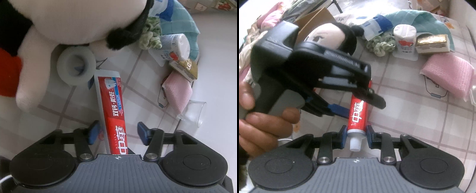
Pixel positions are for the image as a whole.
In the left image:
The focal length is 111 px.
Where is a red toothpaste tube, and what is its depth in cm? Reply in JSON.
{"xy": [114, 107], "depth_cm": 12.3}
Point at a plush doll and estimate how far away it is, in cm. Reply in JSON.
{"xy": [66, 23], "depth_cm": 4.6}
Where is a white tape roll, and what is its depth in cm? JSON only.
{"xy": [76, 65], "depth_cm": 12.6}
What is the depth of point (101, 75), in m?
0.14
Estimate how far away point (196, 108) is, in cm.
23.6
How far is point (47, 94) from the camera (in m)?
0.11
